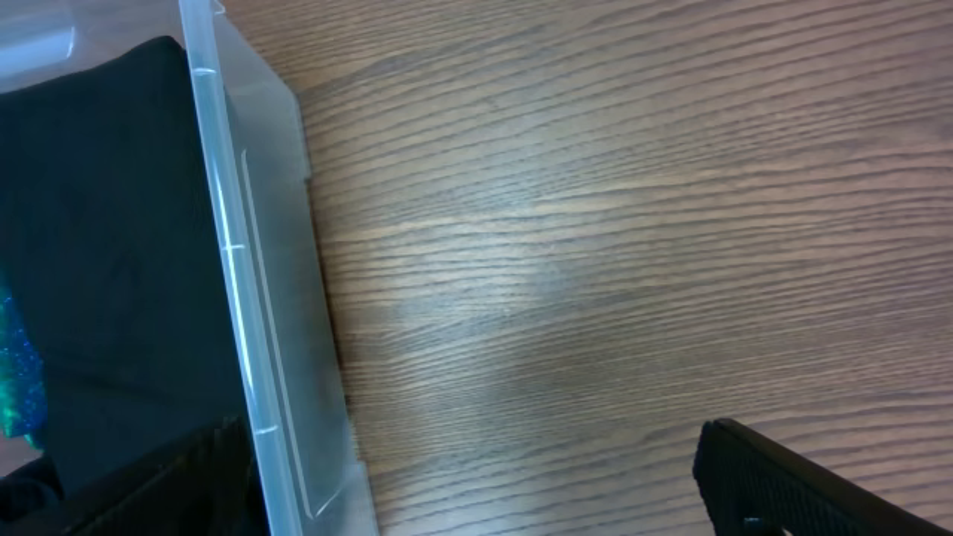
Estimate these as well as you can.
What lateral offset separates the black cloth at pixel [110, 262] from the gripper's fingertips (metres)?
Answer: left 0.230m
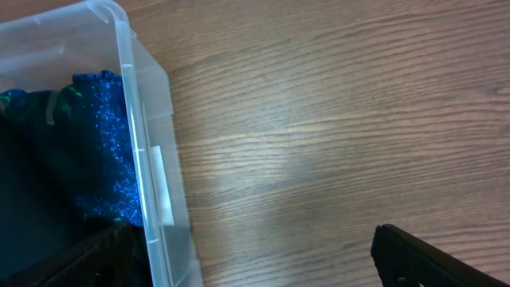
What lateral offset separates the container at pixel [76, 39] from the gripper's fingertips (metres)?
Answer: left 0.197m
